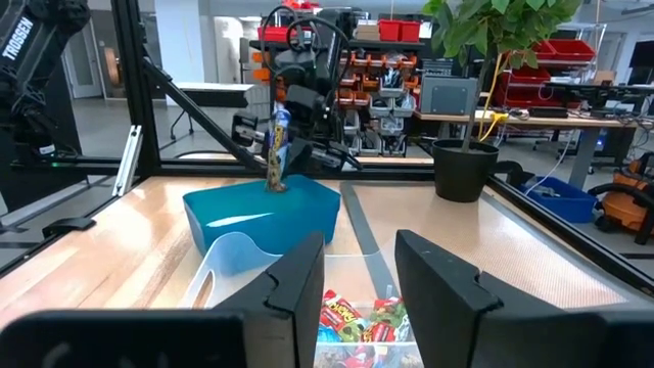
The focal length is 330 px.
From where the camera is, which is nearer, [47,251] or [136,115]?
[47,251]

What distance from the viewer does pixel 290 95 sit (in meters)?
0.477

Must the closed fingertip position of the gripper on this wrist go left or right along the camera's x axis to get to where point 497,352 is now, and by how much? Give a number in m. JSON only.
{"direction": "right", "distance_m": 0.017}

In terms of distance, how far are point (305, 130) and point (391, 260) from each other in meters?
0.227

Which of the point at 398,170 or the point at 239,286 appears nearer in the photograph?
the point at 239,286

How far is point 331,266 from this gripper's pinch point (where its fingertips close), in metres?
0.302

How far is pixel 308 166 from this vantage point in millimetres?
519

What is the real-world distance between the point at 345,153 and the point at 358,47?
1.721 meters

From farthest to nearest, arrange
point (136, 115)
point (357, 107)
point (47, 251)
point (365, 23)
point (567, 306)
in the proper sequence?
point (357, 107)
point (365, 23)
point (136, 115)
point (47, 251)
point (567, 306)

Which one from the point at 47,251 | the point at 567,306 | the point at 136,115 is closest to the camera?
the point at 567,306

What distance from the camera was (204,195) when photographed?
435mm

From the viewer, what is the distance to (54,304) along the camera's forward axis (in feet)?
1.065

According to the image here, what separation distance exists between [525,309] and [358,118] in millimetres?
2272

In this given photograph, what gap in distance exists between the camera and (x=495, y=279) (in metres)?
0.071

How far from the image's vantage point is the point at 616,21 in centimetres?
353.6

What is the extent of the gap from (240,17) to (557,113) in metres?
3.646

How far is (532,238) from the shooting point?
1.558 feet

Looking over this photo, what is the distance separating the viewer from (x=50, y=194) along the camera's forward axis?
2557mm

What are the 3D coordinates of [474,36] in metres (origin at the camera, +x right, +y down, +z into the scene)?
(0.208, -0.214, 0.472)

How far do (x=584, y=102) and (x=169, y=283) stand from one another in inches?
133.63

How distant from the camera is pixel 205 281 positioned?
0.358 metres

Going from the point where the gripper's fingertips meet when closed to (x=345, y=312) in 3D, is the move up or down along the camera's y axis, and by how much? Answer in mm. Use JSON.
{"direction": "down", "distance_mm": 97}

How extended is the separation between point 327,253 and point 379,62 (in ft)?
5.812

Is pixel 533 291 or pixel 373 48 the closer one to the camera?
pixel 533 291

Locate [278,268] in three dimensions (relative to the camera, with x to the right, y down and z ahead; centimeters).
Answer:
(-1.2, 1.9, 7.5)

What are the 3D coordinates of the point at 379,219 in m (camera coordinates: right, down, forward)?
(0.079, 0.054, 0.525)

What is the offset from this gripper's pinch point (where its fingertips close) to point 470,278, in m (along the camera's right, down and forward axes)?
(0.020, 0.002, -0.038)
